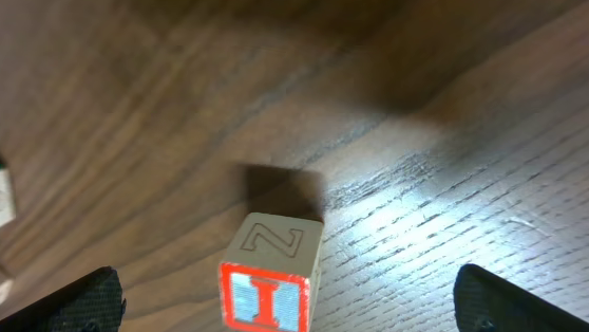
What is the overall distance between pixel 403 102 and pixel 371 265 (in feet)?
0.21

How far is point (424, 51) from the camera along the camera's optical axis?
3.87 inches

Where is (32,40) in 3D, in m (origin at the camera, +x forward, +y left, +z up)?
(0.125, 0.099, 0.047)

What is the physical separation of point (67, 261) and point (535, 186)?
0.21 metres

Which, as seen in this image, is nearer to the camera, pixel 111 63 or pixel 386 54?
pixel 386 54

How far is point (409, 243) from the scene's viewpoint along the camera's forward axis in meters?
0.12

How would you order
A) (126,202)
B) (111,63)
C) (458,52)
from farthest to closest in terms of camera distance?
(126,202)
(111,63)
(458,52)

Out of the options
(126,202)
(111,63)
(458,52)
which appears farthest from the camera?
(126,202)

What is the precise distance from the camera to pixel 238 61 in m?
0.11

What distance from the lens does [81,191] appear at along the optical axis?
151mm

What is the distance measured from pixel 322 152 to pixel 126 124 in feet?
0.25

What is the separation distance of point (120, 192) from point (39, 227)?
0.06 m

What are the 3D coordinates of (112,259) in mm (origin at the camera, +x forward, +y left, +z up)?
(166, 90, -46)

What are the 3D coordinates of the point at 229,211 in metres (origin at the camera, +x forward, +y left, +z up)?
(0.137, 0.026, -0.018)

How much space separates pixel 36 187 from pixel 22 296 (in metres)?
0.09

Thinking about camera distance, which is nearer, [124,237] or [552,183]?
[552,183]

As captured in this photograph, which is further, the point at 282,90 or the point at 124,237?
the point at 124,237

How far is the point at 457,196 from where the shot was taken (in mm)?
114

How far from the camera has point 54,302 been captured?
0.07m

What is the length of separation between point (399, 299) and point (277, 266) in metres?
0.06

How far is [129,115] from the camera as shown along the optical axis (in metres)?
0.13

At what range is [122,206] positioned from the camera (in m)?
0.15

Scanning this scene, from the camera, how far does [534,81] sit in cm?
9.6
